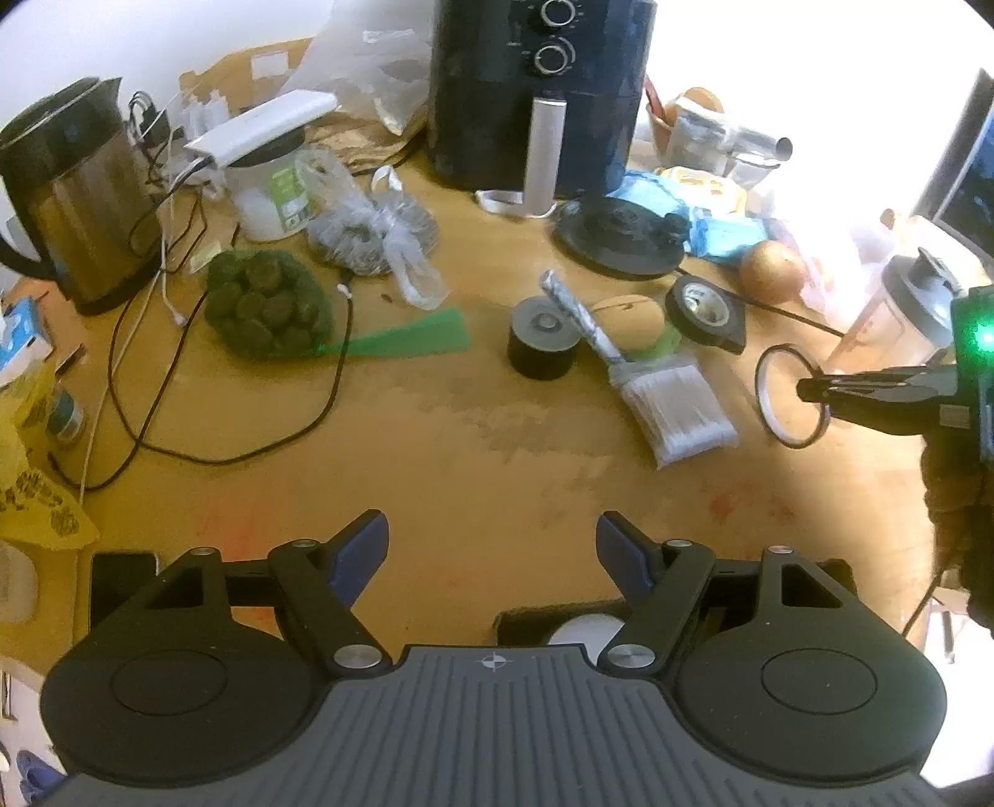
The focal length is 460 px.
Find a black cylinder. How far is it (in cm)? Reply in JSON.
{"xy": [544, 339], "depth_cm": 32.5}
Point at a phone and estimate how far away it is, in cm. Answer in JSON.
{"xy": [122, 584], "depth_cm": 21.4}
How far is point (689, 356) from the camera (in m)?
0.362
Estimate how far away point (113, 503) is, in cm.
25.5
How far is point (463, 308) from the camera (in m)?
0.386
